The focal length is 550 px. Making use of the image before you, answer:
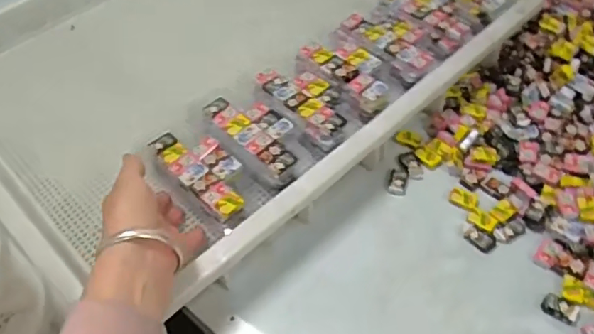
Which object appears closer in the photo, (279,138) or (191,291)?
(191,291)

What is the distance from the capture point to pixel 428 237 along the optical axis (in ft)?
1.743

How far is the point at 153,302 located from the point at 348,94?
30.9 centimetres

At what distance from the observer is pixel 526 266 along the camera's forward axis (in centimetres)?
50.2

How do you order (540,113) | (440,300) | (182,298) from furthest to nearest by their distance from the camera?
(540,113)
(440,300)
(182,298)

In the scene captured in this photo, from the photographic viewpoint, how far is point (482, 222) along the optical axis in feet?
1.736

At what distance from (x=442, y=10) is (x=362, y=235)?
0.948ft

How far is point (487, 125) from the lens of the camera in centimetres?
59.7

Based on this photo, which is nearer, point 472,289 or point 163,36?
point 472,289

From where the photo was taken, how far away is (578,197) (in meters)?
0.519

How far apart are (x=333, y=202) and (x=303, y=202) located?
79mm

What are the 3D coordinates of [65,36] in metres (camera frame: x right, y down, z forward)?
(-0.306, -0.172, 0.734)

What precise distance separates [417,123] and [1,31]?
0.524 meters

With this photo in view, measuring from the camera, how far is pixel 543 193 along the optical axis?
53.3cm

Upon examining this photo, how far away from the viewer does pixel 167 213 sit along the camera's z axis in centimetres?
51.3

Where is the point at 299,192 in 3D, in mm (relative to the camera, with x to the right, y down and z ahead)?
(2, 22, 494)

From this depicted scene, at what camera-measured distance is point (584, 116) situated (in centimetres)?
57.7

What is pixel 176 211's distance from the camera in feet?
1.724

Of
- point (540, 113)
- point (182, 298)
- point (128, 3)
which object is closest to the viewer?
point (182, 298)

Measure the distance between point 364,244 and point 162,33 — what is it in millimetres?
439

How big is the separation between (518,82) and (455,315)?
0.932 ft

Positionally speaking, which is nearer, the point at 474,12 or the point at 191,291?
the point at 191,291

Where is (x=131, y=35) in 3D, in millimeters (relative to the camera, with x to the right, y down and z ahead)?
(-230, -182, 768)
